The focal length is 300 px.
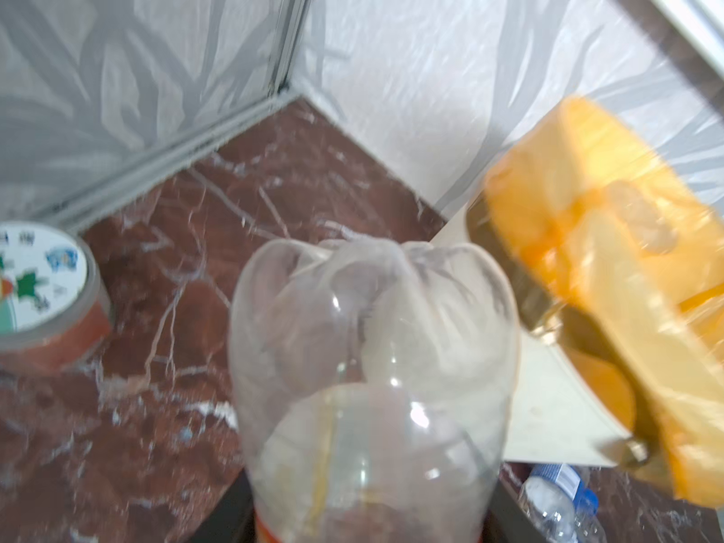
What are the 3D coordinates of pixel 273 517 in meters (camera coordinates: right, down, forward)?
(-0.020, 0.053, 0.071)

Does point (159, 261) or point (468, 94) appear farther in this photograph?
point (468, 94)

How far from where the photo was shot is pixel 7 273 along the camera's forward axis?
7.91 inches

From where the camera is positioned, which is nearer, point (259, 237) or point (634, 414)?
point (634, 414)

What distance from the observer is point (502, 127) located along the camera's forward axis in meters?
0.49

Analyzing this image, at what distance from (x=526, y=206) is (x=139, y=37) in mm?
424

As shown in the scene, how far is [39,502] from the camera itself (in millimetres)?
222

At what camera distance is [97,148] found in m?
0.37

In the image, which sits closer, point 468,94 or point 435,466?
point 435,466

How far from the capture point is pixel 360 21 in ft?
1.59

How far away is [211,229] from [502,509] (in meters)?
0.39

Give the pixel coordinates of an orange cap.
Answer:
[269, 535]

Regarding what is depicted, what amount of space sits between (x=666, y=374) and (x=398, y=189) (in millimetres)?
484

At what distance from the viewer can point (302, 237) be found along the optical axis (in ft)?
1.41

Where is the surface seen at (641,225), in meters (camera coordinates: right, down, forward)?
(0.295, -0.046, 0.316)

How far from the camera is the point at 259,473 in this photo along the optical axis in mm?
71

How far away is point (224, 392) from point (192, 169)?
264mm

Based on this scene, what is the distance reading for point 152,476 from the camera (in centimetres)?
25.4
